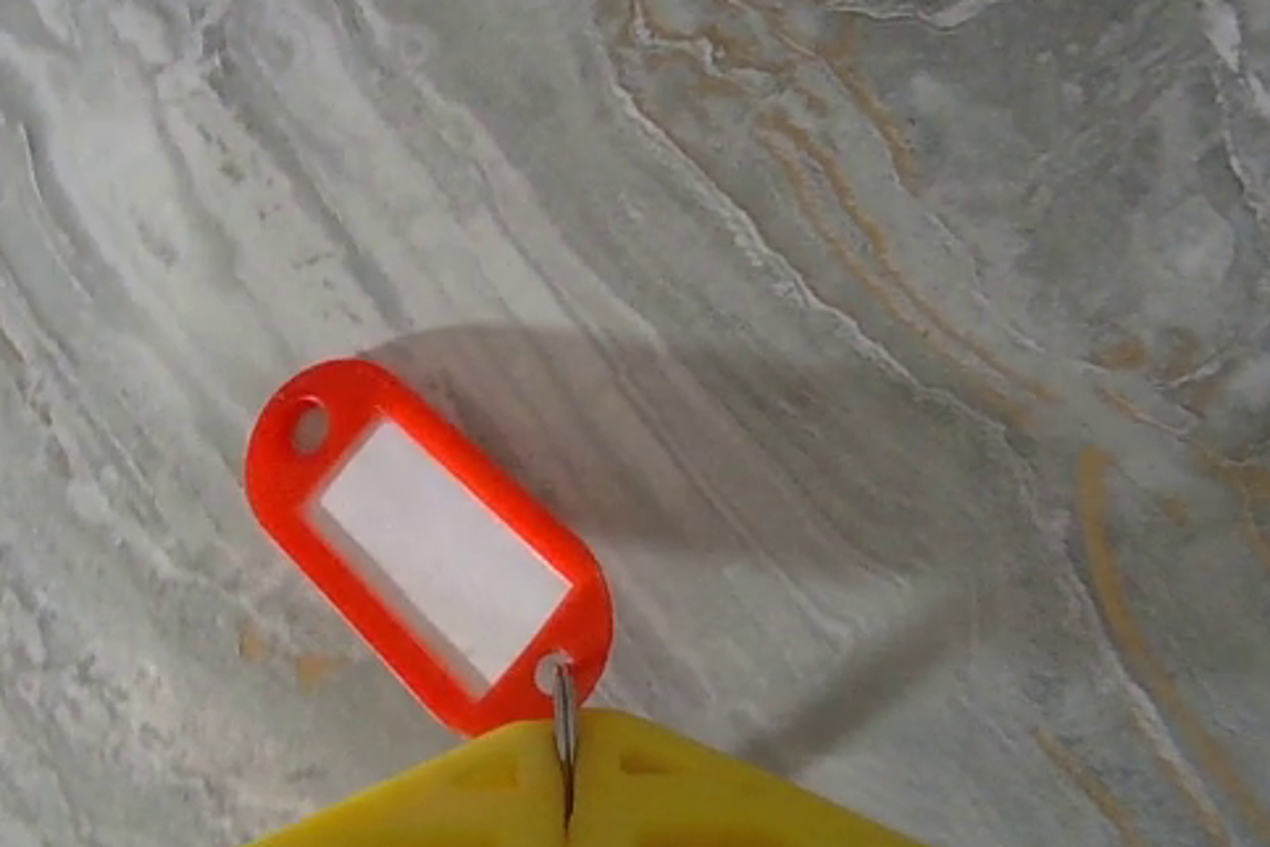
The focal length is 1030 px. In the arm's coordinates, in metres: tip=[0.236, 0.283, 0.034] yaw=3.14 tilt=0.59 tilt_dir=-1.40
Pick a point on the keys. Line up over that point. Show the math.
Keys: at (429, 548)
Going straight down, the gripper lands at: (584, 733)
Offset right in the picture ≈ -0.016 m
Offset up in the picture ≈ 0.020 m
Picture right, in the arm's axes = (cos(yaw), sin(yaw)) = (cos(3.14), sin(3.14)) = (-1.000, 0.002)
Picture up, in the arm's axes = (-sin(yaw), cos(yaw)) = (-0.002, -1.000)
Move = offset right × picture right + offset up × picture up = -0.016 × (-1.000, 0.002) + 0.020 × (-0.002, -1.000) = (0.016, -0.020) m
Target = tip + move = (0.236, 0.283) + (0.016, -0.020) = (0.252, 0.263) m
Length of the move = √(0.016² + (-0.020)²) = 0.026 m
Lined up to begin with (within 0.02 m)? 0.026 ≥ 0.02, so no
